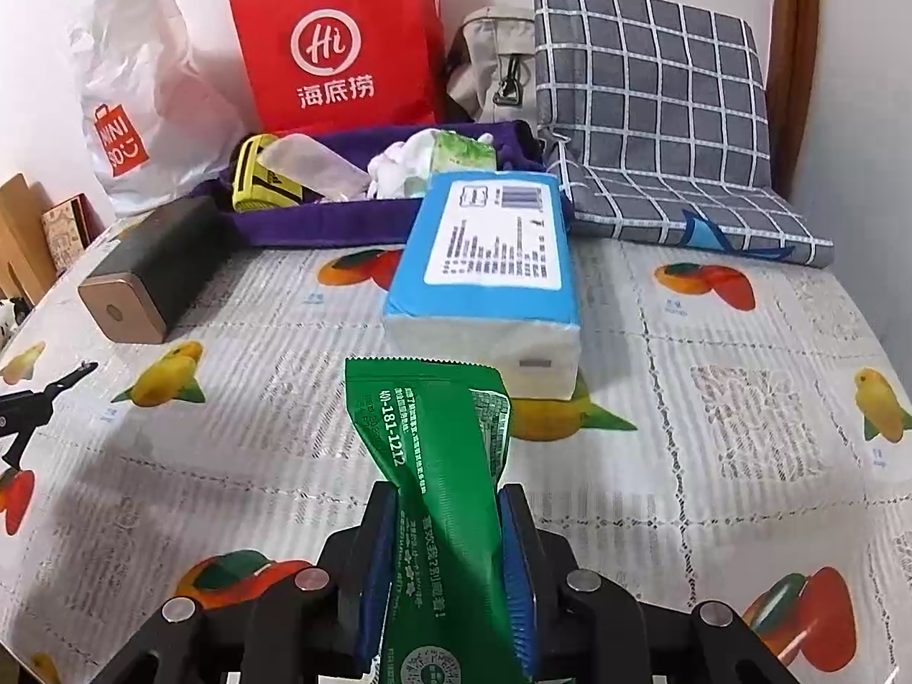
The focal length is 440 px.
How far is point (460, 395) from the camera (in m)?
0.137
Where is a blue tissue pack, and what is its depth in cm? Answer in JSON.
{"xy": [481, 288], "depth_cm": 19.6}
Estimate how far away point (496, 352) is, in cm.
20.1
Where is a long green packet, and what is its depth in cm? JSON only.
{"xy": [429, 421], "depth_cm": 12.9}
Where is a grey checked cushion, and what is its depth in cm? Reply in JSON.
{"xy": [648, 90], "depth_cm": 33.8}
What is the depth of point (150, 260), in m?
0.261
